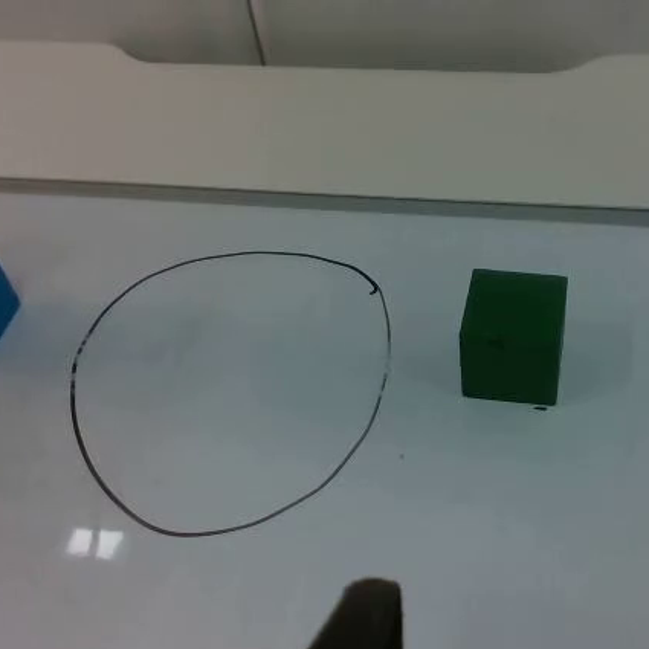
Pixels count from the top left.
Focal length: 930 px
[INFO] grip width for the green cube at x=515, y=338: 5.0 cm.
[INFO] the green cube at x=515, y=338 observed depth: 45.1 cm.
